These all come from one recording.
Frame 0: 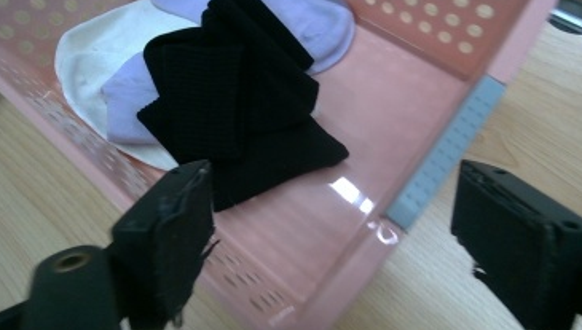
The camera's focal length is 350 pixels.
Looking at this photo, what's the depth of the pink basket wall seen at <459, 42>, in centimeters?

About 21.8 cm

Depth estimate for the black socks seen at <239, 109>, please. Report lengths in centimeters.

About 21.8 cm

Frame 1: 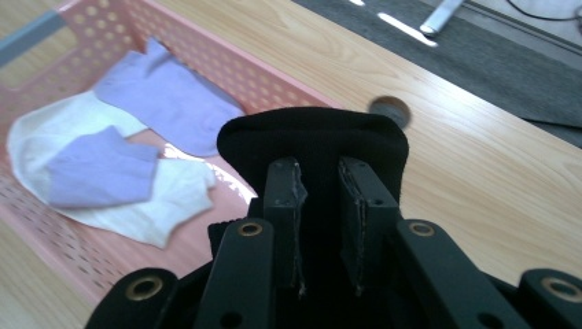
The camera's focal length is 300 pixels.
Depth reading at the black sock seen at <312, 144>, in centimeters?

About 10.4 cm

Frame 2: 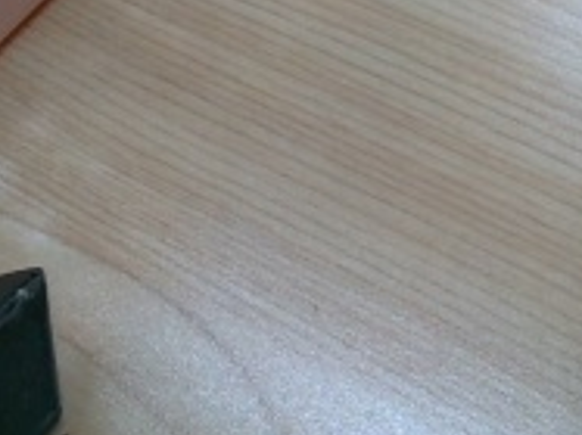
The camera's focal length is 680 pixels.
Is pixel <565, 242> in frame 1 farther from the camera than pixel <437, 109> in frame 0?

Yes

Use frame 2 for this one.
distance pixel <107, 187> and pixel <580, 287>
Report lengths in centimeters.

About 8.0 cm

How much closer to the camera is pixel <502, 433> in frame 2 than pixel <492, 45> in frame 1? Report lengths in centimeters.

110.0 cm

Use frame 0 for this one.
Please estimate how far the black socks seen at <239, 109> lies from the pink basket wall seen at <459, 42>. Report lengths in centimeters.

About 14.7 cm

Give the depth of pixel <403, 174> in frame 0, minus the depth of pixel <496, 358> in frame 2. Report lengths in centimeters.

11.8 cm

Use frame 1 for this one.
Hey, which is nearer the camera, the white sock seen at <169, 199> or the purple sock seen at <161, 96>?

The white sock

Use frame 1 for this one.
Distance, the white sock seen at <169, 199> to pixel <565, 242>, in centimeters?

About 37.5 cm

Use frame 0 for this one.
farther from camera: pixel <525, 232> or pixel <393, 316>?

Pixel <393, 316>

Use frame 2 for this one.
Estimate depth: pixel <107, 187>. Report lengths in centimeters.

About 11.7 cm

